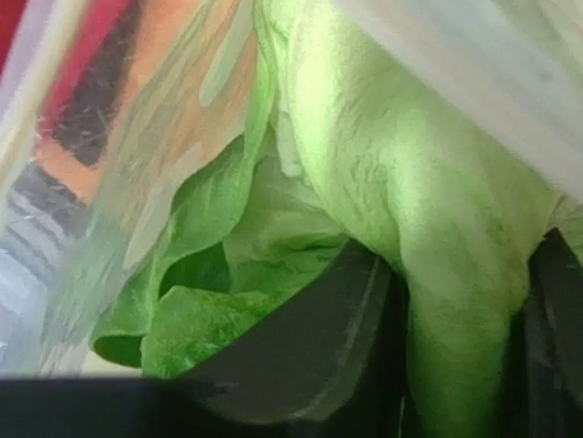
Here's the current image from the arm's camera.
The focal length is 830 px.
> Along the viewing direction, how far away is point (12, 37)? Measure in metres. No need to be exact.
0.44 m
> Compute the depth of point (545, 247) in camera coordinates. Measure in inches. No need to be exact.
5 in
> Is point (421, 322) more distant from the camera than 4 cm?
yep
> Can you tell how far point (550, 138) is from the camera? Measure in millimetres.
109 mm
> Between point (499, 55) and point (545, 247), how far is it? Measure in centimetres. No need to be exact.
3 cm
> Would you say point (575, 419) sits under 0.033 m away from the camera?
nope
